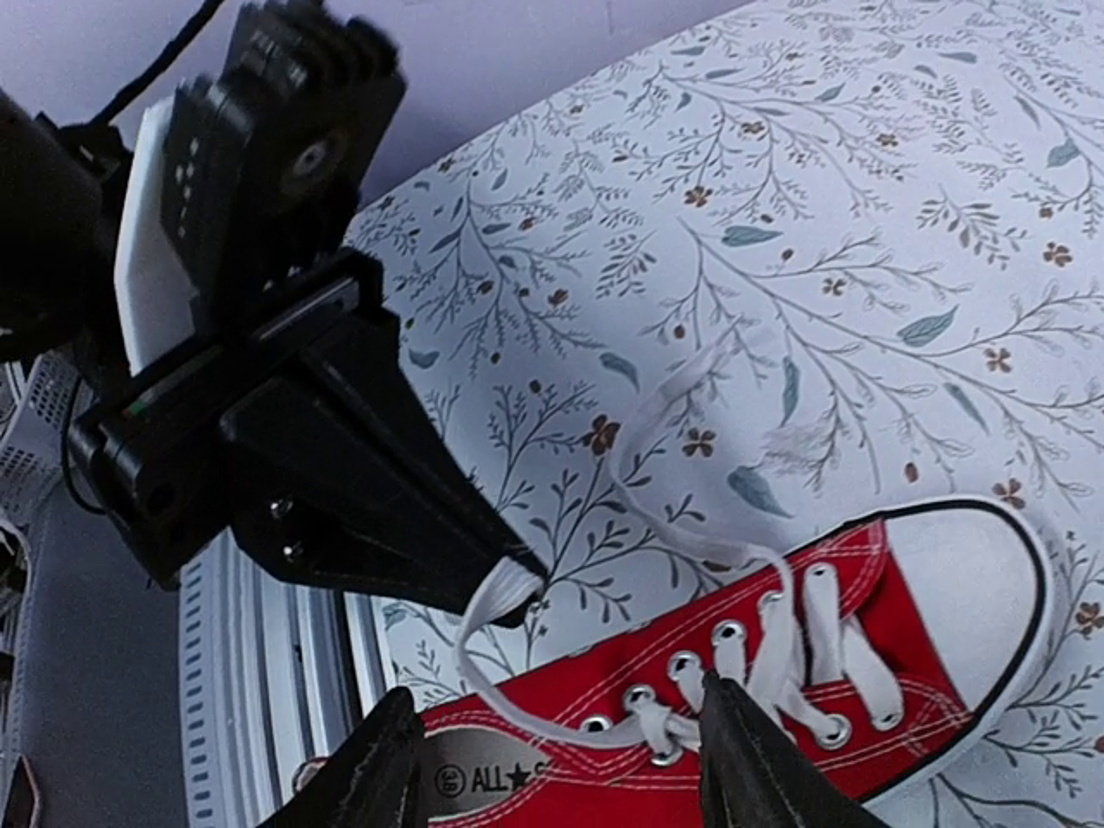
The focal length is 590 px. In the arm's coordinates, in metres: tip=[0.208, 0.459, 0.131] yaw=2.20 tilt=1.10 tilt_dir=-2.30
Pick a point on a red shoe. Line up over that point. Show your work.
Red shoe: pixel (880, 656)
Spot straight below the gripper: (656, 730)
Gap right in the picture ≈ 0.065 m
Gap up in the picture ≈ 0.012 m
Picture right, in the arm's axes = (cos(yaw), sin(yaw)) = (cos(2.20), sin(2.20)) = (-0.589, 0.808)
Picture up, in the arm's axes = (-sin(yaw), cos(yaw)) = (-0.808, -0.589)
Move = gap right × picture right + gap up × picture up = 0.065 × (-0.589, 0.808) + 0.012 × (-0.808, -0.589) = (-0.048, 0.045) m
Goal = tip + move = (0.208, 0.459) + (-0.048, 0.045) = (0.160, 0.504) m
Length of the move = √((-0.048)² + 0.045²) = 0.066 m
Lined up before the move (within 0.02 m)? 0.066 ≥ 0.02, so no
